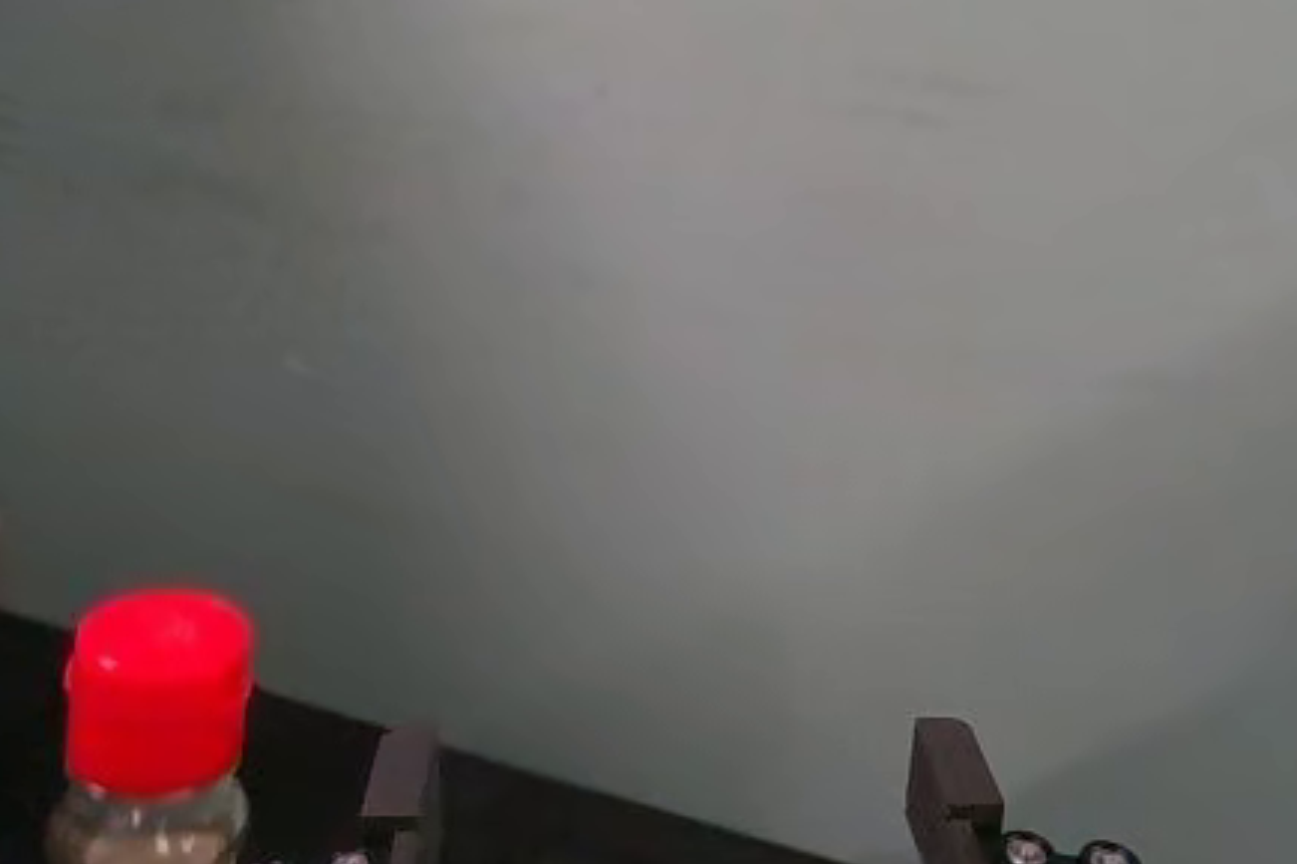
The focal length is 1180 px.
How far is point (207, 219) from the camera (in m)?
0.783
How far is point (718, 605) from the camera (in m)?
0.747
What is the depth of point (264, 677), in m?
0.845
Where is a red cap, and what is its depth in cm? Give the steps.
Location: (159, 662)
Opposite edges: (159, 590), (159, 793)
Span in the image = 793 − 590 = 203 px
Physical span ≈ 3.4 cm
Depth = focal length × physical span / span in the image = 1180 × 3.4 / 203 = 19.8 cm
